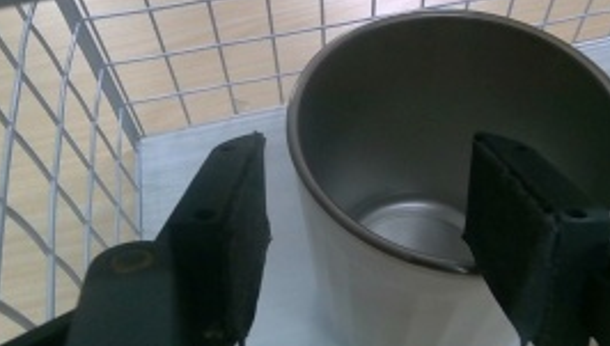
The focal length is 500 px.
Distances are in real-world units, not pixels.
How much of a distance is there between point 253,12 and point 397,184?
0.199 meters

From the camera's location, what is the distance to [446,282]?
0.300 ft

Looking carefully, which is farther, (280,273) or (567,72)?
(280,273)

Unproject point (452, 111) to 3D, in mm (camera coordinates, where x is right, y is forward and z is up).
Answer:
(51, 168, 21)

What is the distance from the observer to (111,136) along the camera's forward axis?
27.6cm

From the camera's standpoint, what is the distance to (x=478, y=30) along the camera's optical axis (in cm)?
14.6

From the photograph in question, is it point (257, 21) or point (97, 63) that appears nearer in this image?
point (97, 63)

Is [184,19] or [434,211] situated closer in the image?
[434,211]

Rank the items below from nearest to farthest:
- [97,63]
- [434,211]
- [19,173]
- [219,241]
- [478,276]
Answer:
1. [219,241]
2. [478,276]
3. [434,211]
4. [97,63]
5. [19,173]

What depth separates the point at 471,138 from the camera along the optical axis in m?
0.172

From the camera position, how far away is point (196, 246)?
6.9cm

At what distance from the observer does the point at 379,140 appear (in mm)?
177

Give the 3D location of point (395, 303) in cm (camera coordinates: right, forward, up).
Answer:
(2.2, 12.4, -3.2)

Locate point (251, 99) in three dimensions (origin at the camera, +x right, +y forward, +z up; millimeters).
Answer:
(-31, 285, 42)

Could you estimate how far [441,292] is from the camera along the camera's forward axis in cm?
9.7

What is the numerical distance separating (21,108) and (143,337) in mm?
299

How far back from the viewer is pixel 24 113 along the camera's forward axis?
29.9 cm

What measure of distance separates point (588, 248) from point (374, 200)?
5.09 inches

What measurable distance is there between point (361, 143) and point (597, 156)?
0.077 metres

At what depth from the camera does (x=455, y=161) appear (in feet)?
0.601

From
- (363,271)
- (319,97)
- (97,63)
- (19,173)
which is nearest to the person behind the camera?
(363,271)

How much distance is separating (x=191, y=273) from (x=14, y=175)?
24.7cm

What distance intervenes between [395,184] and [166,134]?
129 mm
